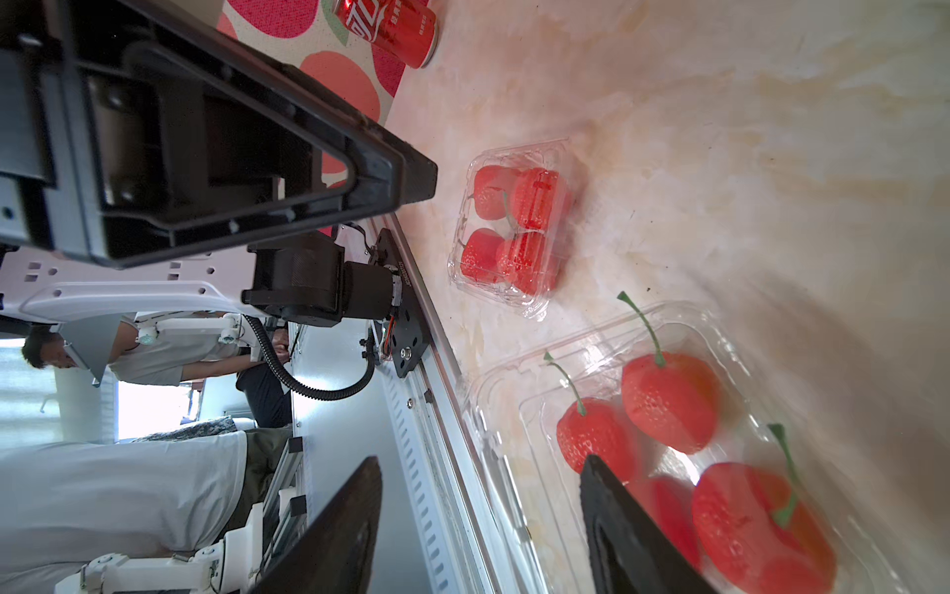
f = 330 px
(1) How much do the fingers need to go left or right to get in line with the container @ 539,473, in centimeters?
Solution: 4.2 cm right
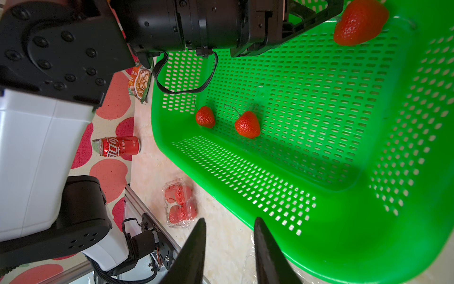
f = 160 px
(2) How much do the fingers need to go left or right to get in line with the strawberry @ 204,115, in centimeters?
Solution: 4.7 cm left
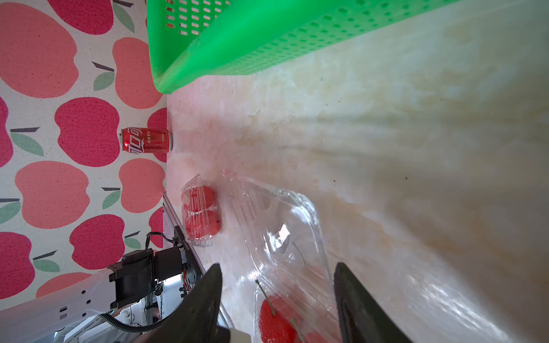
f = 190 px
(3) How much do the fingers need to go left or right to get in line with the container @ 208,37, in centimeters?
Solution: 3.6 cm left
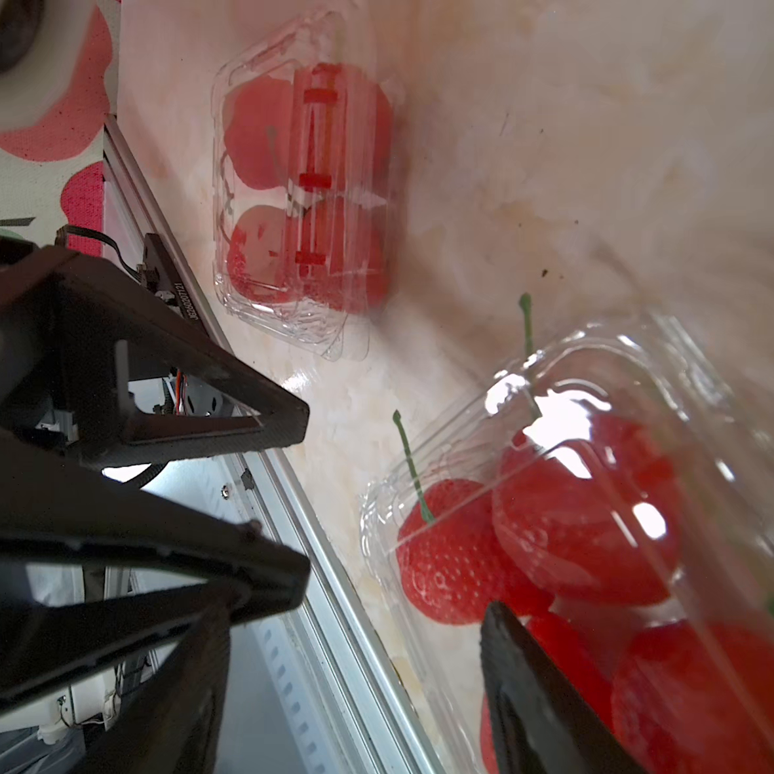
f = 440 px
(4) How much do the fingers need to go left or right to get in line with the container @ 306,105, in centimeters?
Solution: 1.5 cm left
